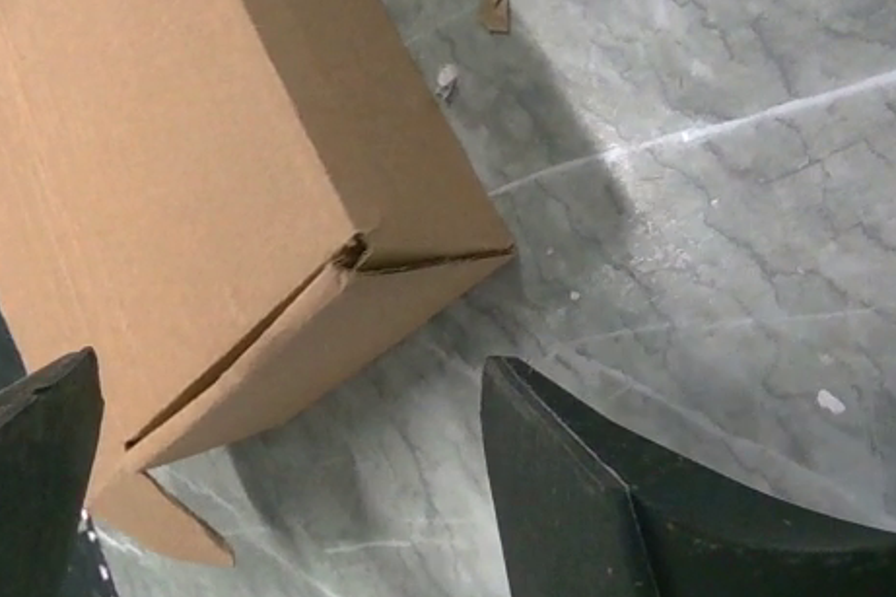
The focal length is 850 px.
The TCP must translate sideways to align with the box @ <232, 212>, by 0.5 inches left.
